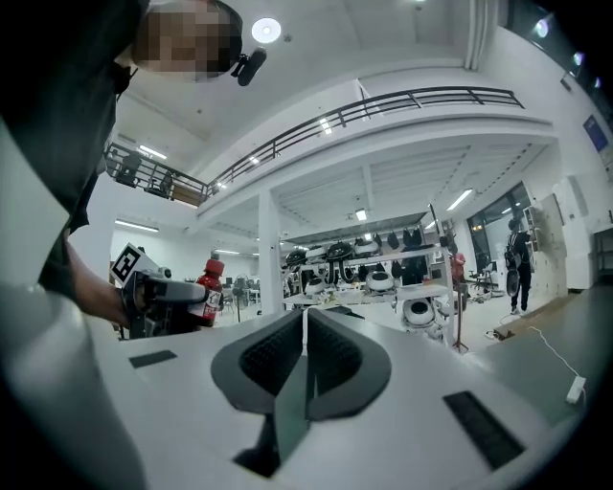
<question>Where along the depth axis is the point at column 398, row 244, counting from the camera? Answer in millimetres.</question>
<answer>The point at column 398, row 244 sits about 1766 millimetres away.</answer>
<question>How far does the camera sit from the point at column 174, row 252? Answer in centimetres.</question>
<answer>I'd estimate 350.1 centimetres.</answer>
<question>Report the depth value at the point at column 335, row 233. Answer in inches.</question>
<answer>73.3 inches, roughly.</answer>
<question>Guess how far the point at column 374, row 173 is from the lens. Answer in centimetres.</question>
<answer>Looks like 222.4 centimetres.</answer>
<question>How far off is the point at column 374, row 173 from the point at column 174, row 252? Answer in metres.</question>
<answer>Approximately 5.512 metres.</answer>
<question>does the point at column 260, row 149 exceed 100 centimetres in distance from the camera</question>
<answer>Yep</answer>
